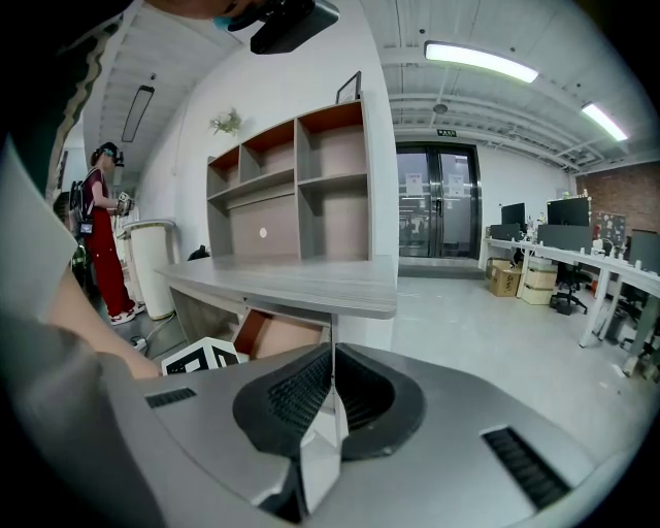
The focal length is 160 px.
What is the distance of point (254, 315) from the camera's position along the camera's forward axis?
326mm

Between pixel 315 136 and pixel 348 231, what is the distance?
18.10 inches

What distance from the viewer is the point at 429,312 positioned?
5.043 ft

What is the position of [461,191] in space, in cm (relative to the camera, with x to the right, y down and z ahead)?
(254.7, -144.6, 241.2)

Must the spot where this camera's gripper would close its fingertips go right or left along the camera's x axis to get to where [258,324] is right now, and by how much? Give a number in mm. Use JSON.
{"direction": "left", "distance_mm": 174}

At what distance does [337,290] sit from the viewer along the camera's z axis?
239 mm

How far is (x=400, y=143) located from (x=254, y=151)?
10.444 feet

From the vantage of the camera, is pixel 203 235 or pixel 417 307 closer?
pixel 203 235

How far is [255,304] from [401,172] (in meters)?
3.466

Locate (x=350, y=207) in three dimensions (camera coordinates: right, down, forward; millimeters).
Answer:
(66, -224, 597)

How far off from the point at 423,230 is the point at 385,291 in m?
3.228

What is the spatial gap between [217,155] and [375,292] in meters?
1.315

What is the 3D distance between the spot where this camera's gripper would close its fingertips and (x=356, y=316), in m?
0.083

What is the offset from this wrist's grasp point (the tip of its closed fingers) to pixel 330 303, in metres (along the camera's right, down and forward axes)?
(0.003, -0.002, 0.087)

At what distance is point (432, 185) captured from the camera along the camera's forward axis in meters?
2.589

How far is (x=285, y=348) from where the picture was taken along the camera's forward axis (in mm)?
320

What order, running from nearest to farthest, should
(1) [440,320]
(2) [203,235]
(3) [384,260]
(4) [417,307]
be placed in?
(3) [384,260]
(2) [203,235]
(1) [440,320]
(4) [417,307]

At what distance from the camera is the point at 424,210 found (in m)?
2.759

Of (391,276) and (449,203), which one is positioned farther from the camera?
(449,203)

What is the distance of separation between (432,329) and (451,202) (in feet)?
8.683

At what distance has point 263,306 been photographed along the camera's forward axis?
0.877ft

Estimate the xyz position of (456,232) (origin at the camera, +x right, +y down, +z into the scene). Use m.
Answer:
(2.477, -0.632, 2.631)

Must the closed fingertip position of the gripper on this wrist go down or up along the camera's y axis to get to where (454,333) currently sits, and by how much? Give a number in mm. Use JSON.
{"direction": "down", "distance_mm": 582}

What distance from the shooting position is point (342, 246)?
0.642 m

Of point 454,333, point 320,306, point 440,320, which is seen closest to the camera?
point 320,306

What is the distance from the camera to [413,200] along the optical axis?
2790 mm

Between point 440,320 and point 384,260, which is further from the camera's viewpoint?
point 440,320
